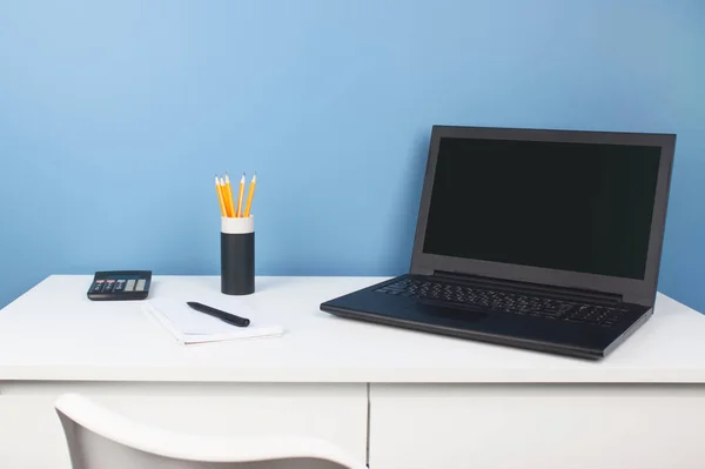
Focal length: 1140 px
What's the spatial distance between the calculator at <120, 285> and the laptop keyboard at <507, 302> in meters? 0.54 metres
What's the spatial distance between the laptop at <532, 239> and the pen at <219, 314> in meters? 0.46 metres
What's the spatial distance between the point at <424, 85> and the white notepad paper at <206, 323> in meters? 0.54 metres
What's the spatial distance between the pencil holder at <237, 255> and the point at <14, 57> in meters? 0.46 metres
What's the spatial distance between the point at <115, 109> and the point at <310, 198> in meters? 0.32 metres
What's the z-distance of the pencil holder at <237, 255> from the camera in meters? 1.60 metres
distance camera the calculator at <120, 285>
[meters] 1.60 metres
I want to know how far the laptop keyboard at <507, 302> is from the camera. [meters] 1.51 metres
